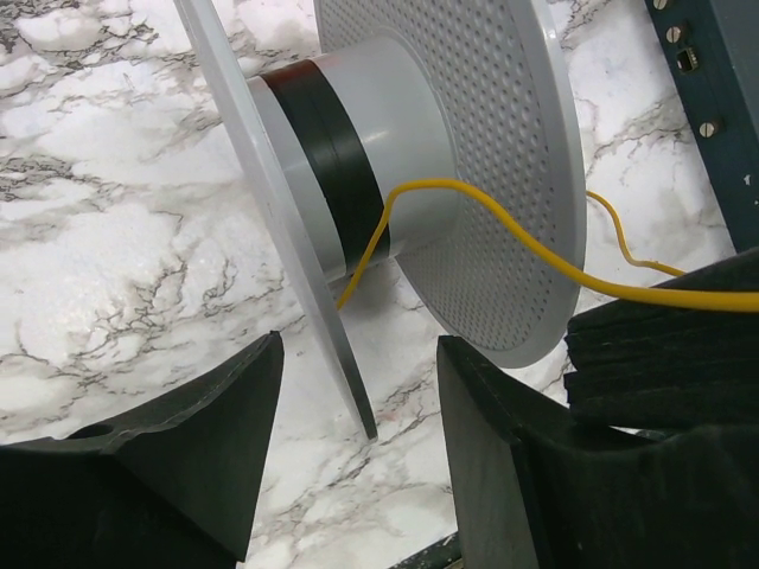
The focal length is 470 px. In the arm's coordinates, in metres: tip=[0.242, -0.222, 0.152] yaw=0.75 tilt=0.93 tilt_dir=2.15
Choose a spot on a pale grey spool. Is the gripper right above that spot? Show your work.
Pale grey spool: at (391, 132)
Where the gripper would land: (322, 328)
Error right in the picture ≈ 0.008 m
Error up in the picture ≈ 0.069 m
Picture right, in the arm's axes = (cos(yaw), sin(yaw)) = (cos(0.75), sin(0.75)) = (0.732, 0.682)
Picture up, in the arm's axes = (-sin(yaw), cos(yaw)) = (-0.682, 0.732)
Move = error right · picture right + error up · picture up = 0.008 · (0.732, 0.682) + 0.069 · (-0.682, 0.732) = (-0.041, 0.056) m
New position = tip + move = (0.242, -0.222) + (-0.041, 0.056) = (0.201, -0.166) m
Distance to move = √((-0.041)² + 0.056²) = 0.069 m
Lined up (within 0.02 m)? 0.069 ≥ 0.02, so no
